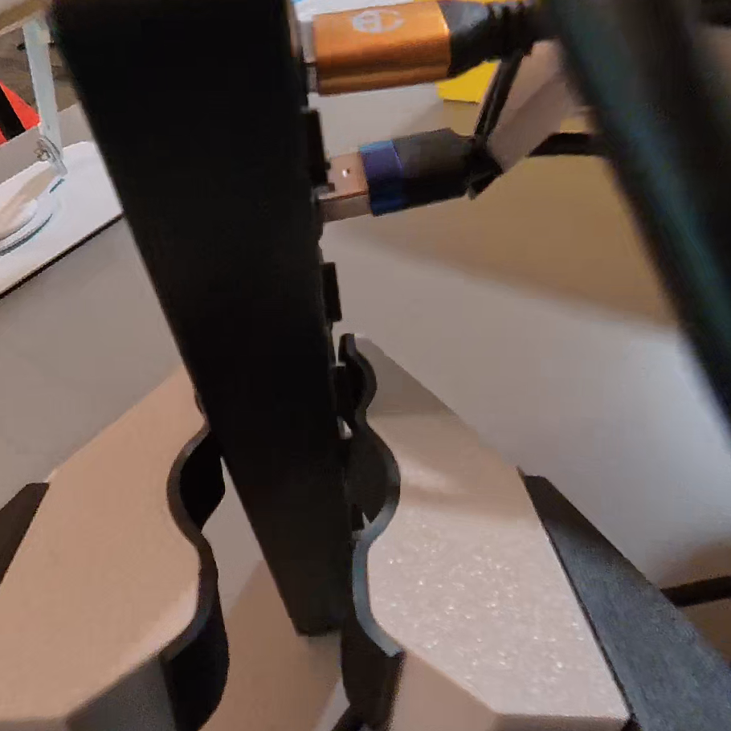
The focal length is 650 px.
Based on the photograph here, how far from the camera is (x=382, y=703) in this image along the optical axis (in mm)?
72

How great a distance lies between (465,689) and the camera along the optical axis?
0.066 metres

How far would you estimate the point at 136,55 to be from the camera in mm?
59

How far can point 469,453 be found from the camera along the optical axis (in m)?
0.102

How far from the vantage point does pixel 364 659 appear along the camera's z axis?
7.3cm

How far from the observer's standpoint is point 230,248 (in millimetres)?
76

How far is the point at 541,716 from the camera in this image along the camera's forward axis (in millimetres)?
64

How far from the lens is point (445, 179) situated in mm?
108

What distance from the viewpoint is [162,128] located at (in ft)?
0.209
